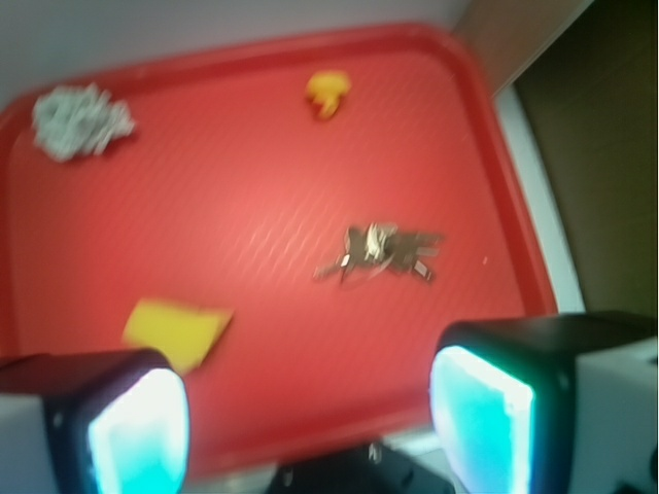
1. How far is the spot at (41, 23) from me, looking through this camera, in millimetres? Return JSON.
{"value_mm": 201}
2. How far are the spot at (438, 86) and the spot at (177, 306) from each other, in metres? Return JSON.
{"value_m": 0.270}
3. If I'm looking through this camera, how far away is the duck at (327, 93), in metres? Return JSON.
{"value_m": 0.257}
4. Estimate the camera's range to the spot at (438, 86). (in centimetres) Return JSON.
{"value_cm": 27.9}
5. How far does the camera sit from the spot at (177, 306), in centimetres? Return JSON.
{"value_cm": 23.5}
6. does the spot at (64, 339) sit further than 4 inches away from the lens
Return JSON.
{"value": true}
